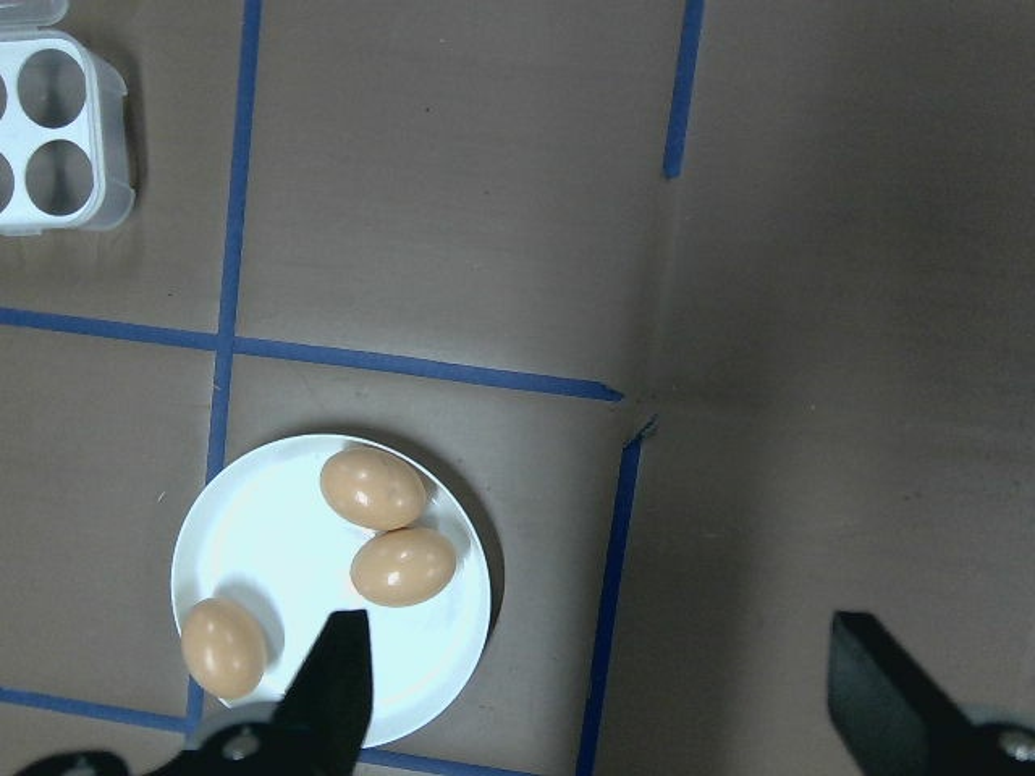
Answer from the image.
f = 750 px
How long do you think the brown egg near <367, 484> is in millimetres?
Approximately 58 mm.
Confirm or deny: the brown egg near <367, 484> is wider than 20 mm.
Yes.
